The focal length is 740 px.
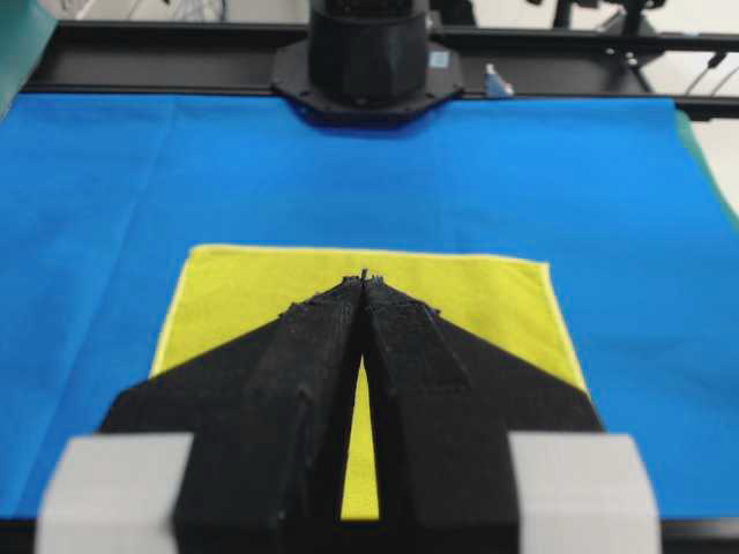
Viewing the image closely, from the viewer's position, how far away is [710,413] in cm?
9.0

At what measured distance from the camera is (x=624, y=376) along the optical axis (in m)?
0.105

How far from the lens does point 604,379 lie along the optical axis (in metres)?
0.112

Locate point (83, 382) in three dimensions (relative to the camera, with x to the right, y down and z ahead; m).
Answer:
(-0.038, 0.015, 0.101)

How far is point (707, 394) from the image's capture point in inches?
3.71

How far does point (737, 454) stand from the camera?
0.088 m

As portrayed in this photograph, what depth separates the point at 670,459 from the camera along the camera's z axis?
0.303 feet

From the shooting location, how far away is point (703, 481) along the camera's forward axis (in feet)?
0.289

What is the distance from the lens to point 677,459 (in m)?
0.091

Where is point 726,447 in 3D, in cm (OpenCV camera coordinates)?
(4.5, 2.1, 8.8)

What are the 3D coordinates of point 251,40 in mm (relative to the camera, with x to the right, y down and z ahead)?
(-72, -160, 507)

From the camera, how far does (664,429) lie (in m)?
0.094
